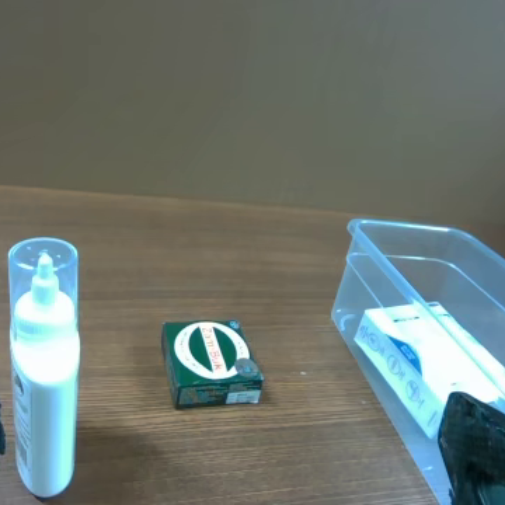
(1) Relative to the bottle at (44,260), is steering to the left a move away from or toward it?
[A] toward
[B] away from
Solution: [A] toward
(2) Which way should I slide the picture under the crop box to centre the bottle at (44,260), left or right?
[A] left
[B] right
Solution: [B] right
